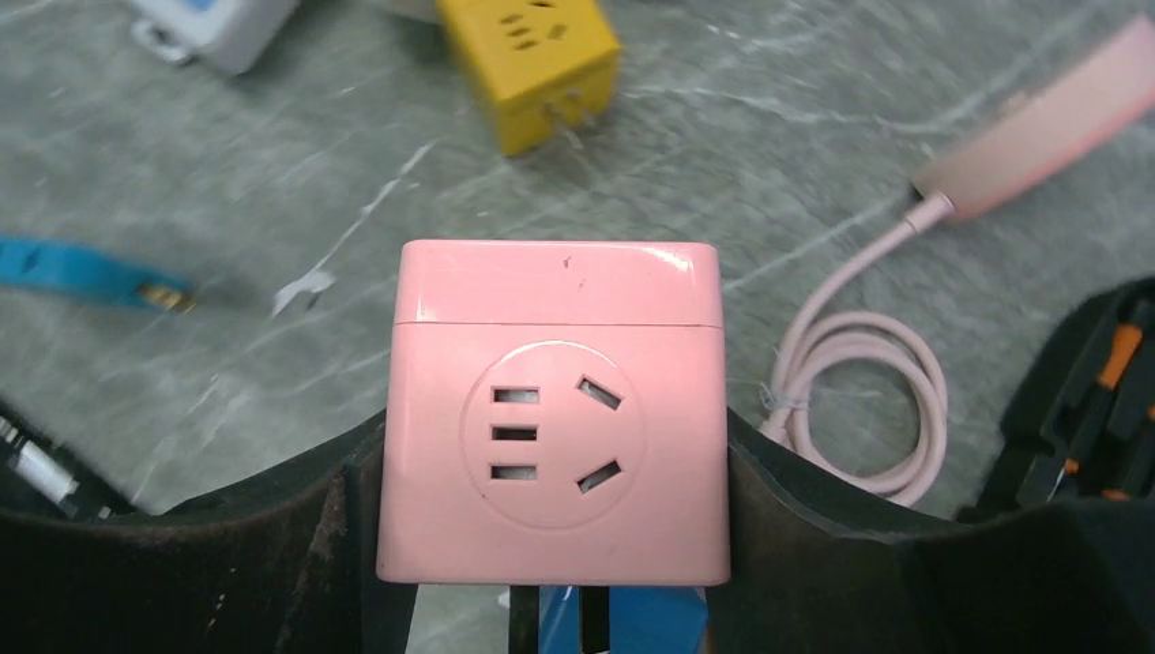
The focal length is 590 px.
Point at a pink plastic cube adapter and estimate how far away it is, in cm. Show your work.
Location: (555, 425)
Edges: (552, 243), (552, 583)
Apparent size = 583 - 243 = 340 px
Actual size ≈ 5.6 cm
Depth = focal length * actual size / apparent size = 590 * 5.6 / 340 = 9.7 cm
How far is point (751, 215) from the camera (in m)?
0.30
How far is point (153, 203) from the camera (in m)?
0.28
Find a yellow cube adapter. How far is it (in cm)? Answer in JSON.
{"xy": [535, 47], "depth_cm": 24.1}
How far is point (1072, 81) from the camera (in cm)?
22.3
